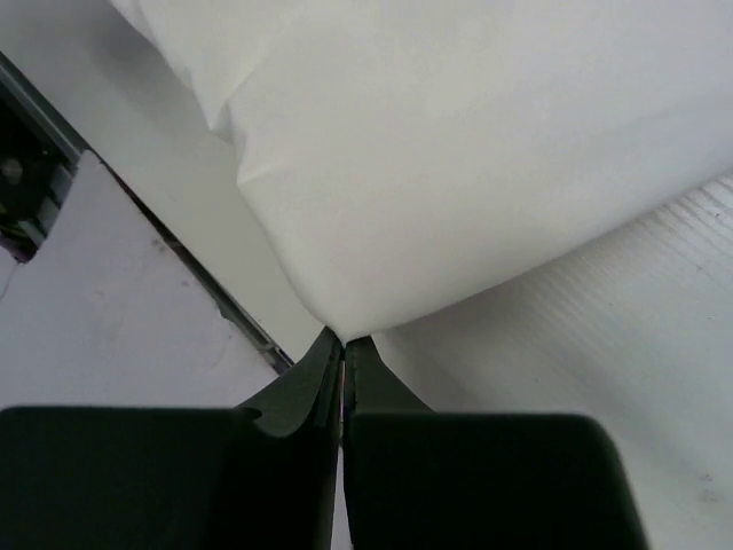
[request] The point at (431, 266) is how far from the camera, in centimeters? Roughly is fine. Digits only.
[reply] 14
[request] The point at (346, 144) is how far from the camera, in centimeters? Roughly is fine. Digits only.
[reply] 15
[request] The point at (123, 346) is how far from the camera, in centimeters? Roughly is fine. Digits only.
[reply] 31
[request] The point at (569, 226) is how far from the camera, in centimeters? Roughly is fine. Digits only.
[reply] 15
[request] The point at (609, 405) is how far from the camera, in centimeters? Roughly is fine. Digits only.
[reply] 19
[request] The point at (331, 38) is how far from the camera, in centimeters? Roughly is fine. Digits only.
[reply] 16
